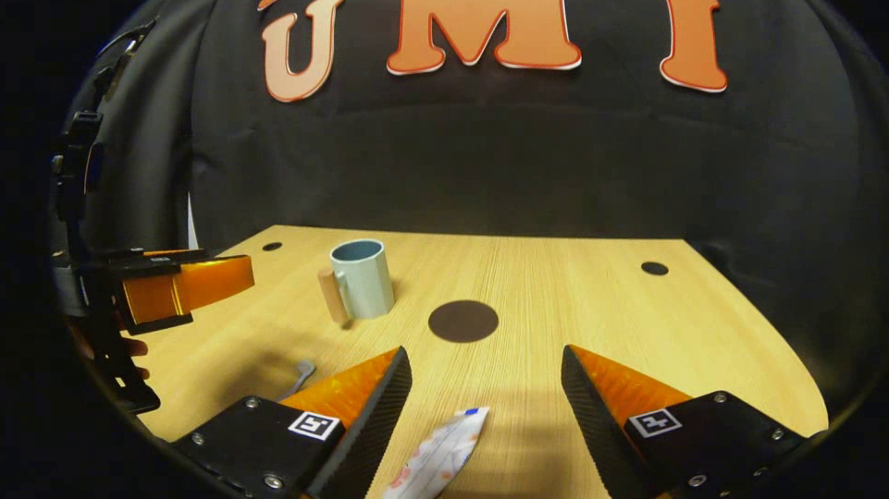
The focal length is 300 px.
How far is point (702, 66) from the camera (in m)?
0.35
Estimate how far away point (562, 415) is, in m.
0.20
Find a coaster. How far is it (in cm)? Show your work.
Location: (463, 321)
Endpoints: (428, 321), (498, 321)
Size in pixels = 498 - 428 = 70 px
Real size ~ 8.3 cm
Depth = focal length * real size / size in pixels = 300 * 8.3 / 70 = 35.6 cm
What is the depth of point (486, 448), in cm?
16.9
